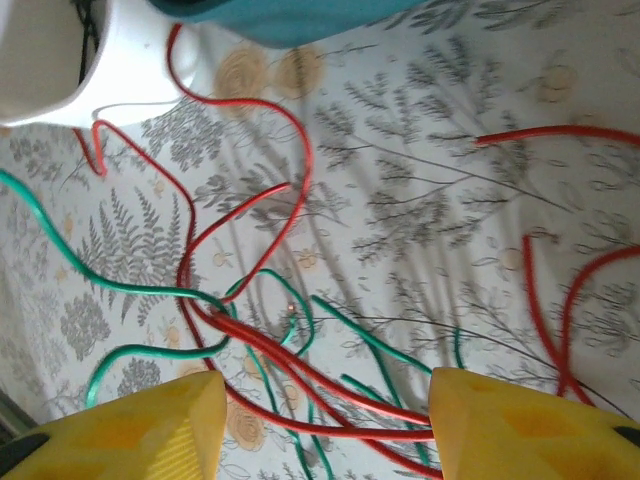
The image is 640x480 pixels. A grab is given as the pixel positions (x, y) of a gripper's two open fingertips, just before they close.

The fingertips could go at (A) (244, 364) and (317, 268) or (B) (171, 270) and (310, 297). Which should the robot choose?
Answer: A

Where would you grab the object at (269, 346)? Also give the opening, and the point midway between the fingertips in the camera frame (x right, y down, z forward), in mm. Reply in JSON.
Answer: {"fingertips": [[247, 278], [330, 394]], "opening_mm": 63, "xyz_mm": [-16, 40, 169]}

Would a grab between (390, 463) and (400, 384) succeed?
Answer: Yes

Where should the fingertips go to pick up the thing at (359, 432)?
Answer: [[324, 381], [328, 442]]

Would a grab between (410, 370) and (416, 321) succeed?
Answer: Yes

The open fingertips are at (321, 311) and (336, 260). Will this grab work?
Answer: No

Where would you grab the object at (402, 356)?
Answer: [[402, 381], [417, 309]]

